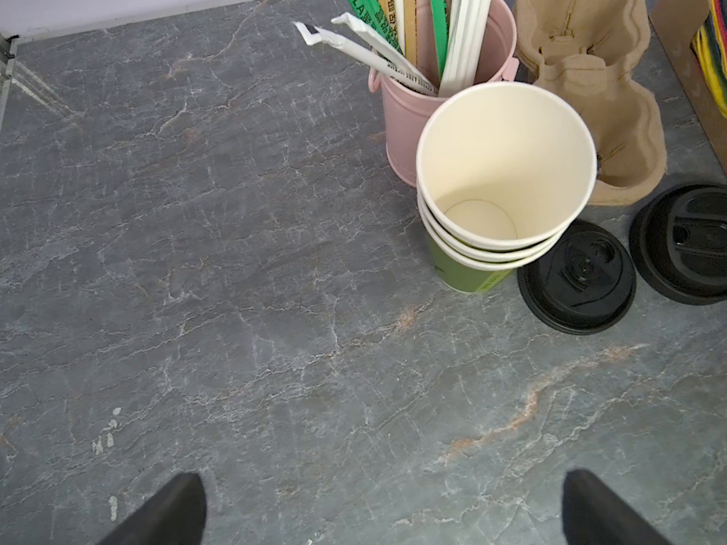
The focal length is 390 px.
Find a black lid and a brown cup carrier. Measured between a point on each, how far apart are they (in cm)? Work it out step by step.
Black lid: at (576, 285), depth: about 30.1 cm
Brown cup carrier: at (580, 12), depth: about 35.7 cm
Difference in the image plane: about 23.6 cm
Depth difference = 35.7 - 30.1 = 5.6 cm
Total distance = sqrt(difference in the image plane^2 + depth difference^2) = sqrt(23.6^2 + 5.6^2) = 24.3 cm
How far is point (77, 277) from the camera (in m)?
0.368
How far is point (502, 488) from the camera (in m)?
0.286
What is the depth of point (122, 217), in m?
0.380
